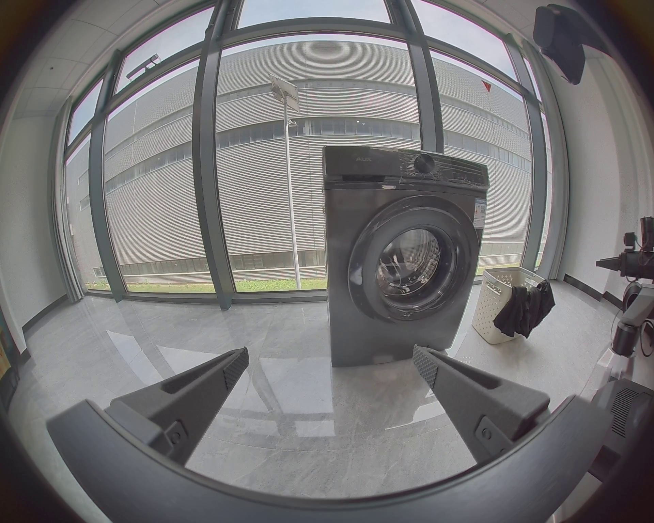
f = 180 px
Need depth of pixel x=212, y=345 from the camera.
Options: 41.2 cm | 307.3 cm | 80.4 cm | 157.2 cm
80.4 cm
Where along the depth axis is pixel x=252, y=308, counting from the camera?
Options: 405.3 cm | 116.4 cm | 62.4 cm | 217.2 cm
116.4 cm
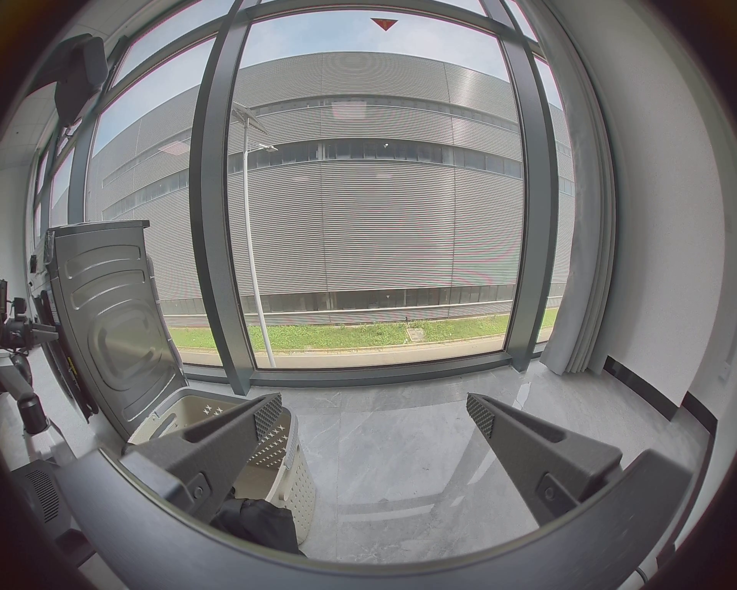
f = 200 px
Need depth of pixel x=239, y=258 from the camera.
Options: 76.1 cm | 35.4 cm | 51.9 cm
76.1 cm
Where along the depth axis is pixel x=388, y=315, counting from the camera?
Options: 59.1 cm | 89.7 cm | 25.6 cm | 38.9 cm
89.7 cm
